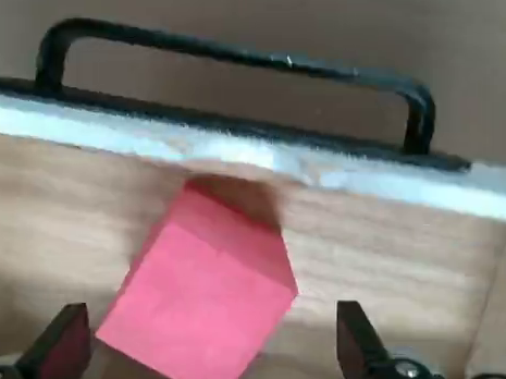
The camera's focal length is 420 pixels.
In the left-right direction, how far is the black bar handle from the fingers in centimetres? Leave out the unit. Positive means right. -6.7
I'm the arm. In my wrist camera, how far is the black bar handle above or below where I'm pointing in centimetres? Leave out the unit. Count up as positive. 9.8
